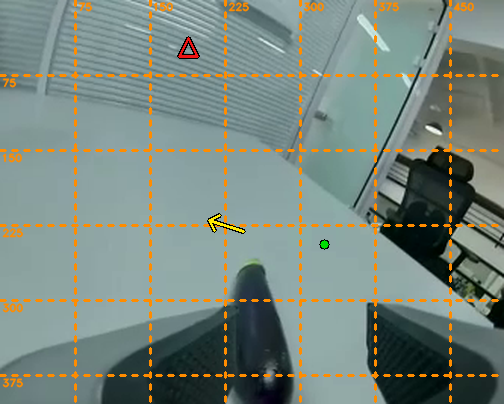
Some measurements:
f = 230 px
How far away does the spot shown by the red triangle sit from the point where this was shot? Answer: 79.3 centimetres
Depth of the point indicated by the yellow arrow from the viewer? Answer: 34.7 centimetres
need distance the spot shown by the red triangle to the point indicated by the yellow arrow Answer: 78.2 centimetres
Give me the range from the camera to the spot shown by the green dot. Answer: 37.9 centimetres
